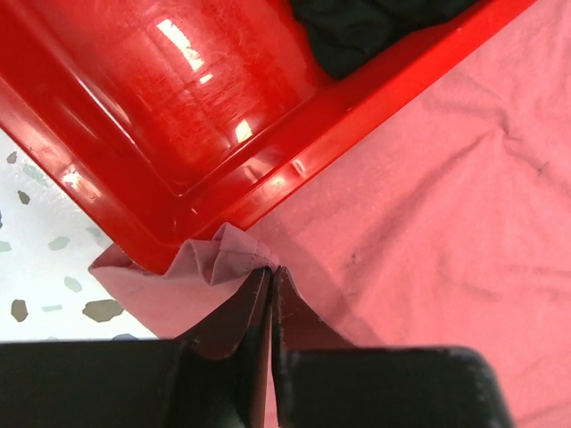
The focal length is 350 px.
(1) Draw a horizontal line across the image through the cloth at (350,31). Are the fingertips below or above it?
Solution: In the image, the fingertips are below the cloth at (350,31).
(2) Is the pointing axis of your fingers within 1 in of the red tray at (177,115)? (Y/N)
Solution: N
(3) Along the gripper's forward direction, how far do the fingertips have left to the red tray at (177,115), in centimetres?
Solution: 9.4 cm from the fingertips.
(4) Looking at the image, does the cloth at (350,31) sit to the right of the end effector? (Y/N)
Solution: Y
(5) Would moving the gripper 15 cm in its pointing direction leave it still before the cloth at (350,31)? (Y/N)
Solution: N
